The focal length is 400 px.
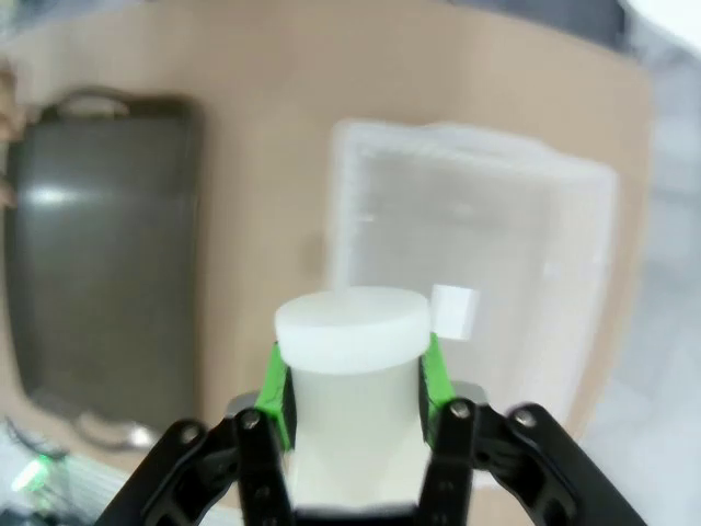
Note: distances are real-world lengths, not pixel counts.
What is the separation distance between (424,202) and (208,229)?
20.6 centimetres

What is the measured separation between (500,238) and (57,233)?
1.577 feet

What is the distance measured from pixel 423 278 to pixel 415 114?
5.92 inches

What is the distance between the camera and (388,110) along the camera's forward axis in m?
0.34

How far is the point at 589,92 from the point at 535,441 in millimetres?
375

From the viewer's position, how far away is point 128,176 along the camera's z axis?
355 mm

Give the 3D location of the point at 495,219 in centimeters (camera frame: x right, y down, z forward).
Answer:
(12.8, -4.7, 34.9)

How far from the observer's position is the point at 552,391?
363 mm

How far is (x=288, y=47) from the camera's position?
32.8 cm

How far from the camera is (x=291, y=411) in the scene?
0.12 m

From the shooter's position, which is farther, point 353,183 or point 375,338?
point 353,183

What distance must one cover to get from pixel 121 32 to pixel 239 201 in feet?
0.81

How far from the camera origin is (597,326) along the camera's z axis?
0.36 metres

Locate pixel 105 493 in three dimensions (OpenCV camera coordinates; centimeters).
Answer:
(-51.9, 46.1, 61.3)

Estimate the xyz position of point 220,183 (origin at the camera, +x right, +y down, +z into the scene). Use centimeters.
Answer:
(-12.8, -8.3, 35.6)

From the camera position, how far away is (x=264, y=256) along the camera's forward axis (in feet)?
1.21

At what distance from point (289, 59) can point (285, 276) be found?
20.6cm

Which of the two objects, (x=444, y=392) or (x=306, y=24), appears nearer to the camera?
(x=444, y=392)

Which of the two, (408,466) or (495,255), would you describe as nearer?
(408,466)

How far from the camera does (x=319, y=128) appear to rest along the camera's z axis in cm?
34.3

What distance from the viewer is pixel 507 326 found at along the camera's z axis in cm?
36.5
